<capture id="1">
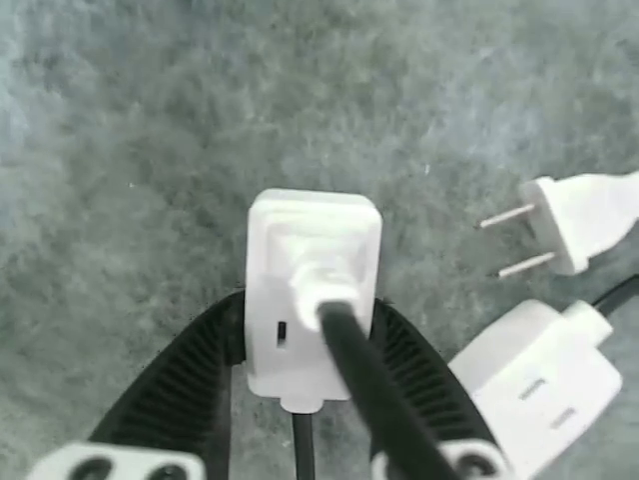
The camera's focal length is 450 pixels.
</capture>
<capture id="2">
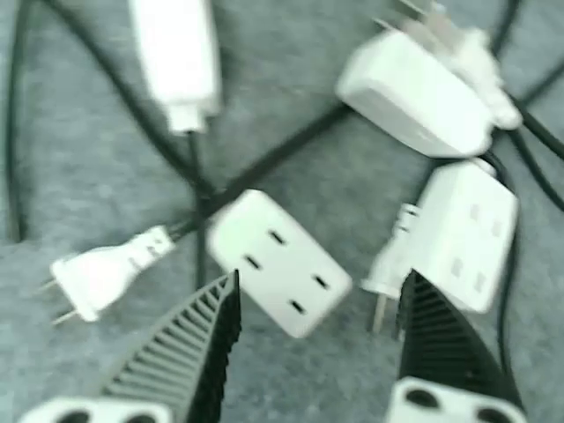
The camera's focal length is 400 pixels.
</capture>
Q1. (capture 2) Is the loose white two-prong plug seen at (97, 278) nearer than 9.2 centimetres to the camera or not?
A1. no

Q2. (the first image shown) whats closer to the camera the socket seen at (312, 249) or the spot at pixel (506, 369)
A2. the socket seen at (312, 249)

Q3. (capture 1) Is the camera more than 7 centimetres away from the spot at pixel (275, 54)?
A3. yes

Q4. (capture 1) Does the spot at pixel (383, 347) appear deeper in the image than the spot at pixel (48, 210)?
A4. no

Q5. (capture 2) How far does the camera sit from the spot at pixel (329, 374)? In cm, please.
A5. approx. 16.5 centimetres

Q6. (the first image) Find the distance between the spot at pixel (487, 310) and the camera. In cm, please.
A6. approx. 14.1 centimetres

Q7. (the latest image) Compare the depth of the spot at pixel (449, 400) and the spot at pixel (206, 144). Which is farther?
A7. the spot at pixel (206, 144)

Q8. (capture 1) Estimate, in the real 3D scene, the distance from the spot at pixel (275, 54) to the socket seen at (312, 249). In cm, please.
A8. approx. 5.9 centimetres

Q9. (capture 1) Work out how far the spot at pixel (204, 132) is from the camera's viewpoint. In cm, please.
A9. approx. 13.1 centimetres

